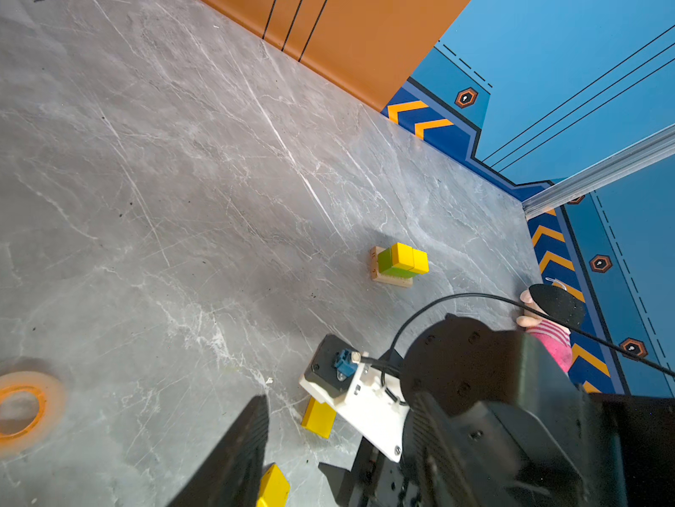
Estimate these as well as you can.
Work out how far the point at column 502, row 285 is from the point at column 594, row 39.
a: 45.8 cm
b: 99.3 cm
a
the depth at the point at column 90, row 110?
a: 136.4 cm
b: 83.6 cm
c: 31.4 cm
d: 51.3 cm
c
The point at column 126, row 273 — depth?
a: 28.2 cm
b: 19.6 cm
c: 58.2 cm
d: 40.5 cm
a
